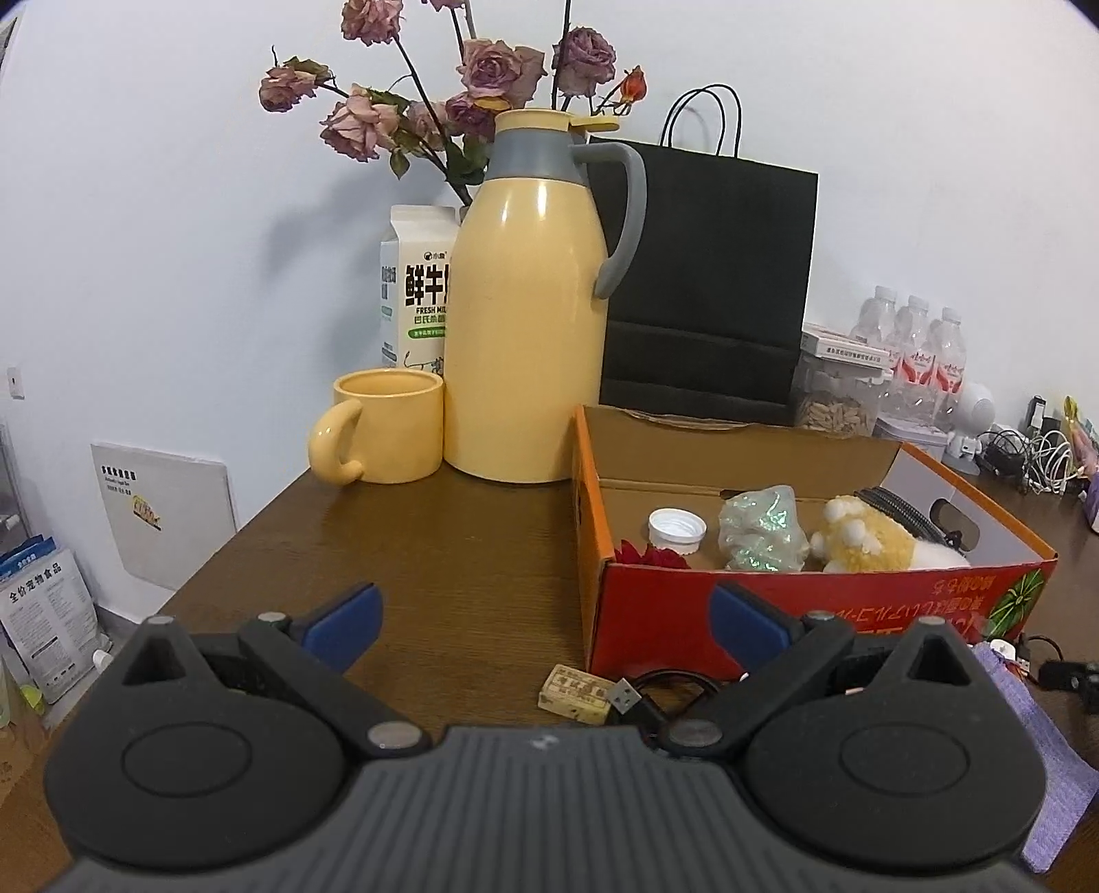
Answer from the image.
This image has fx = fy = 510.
**Question:** With the gripper opened to 7 centimeters, will the yellow thermos jug fit between the fingers? Answer yes or no.
**Answer:** No.

